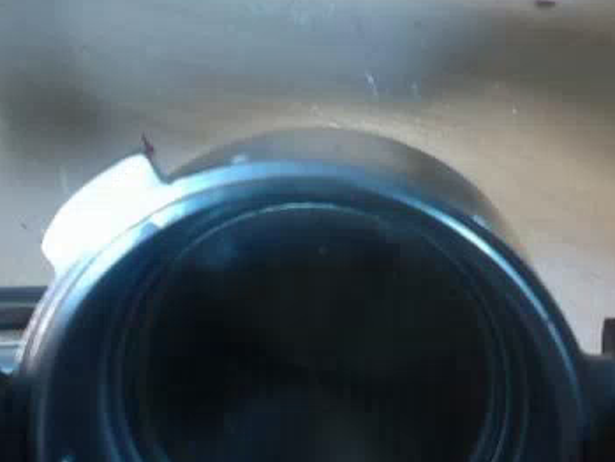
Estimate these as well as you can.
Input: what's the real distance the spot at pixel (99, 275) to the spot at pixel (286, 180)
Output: 0.8 inches
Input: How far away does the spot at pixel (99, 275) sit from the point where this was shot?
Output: 4.1 inches
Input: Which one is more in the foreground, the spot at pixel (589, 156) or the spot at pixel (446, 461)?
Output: the spot at pixel (446, 461)
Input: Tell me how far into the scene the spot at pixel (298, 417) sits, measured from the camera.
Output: 4.8 inches
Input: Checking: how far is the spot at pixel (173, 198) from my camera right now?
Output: 4.1 inches
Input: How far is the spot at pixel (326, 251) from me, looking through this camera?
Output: 4.7 inches
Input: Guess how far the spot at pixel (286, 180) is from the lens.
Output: 4.1 inches
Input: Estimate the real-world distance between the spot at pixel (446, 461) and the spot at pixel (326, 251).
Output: 1.1 inches
